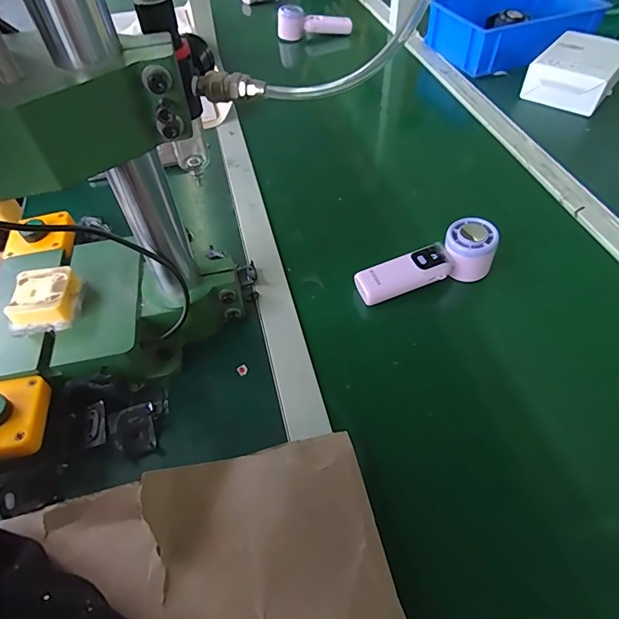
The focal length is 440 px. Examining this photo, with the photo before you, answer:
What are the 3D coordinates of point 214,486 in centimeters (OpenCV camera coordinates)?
(-7.9, 14.7, 36.5)

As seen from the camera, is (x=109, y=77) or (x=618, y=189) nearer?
(x=109, y=77)

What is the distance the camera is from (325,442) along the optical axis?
386 mm

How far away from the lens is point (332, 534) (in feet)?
1.11

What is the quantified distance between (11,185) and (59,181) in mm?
28

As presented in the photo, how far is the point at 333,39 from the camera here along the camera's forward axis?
1005 mm

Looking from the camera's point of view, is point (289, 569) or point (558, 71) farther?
point (558, 71)

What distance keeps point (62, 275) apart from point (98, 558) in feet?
0.84

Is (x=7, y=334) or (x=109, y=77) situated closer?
(x=109, y=77)

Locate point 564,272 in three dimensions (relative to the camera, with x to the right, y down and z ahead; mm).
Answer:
(301, -44, 516)

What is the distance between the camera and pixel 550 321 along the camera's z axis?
1.628 feet

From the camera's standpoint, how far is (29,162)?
0.27 metres

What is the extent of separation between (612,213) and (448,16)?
0.52m

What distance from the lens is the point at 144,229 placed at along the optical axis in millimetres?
382

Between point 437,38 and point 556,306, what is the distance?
2.187 ft

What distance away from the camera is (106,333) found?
1.358 ft

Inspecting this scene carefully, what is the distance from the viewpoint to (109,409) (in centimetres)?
40.9

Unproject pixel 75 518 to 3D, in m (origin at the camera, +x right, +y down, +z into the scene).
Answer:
(-0.193, 0.172, 0.360)

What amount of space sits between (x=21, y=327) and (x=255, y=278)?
244 millimetres

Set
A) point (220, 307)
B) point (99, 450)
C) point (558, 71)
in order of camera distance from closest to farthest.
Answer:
1. point (99, 450)
2. point (220, 307)
3. point (558, 71)

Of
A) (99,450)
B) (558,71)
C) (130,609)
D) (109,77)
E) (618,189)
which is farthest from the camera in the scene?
(558,71)

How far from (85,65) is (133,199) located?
0.10 m

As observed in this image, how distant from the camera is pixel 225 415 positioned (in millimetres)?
429
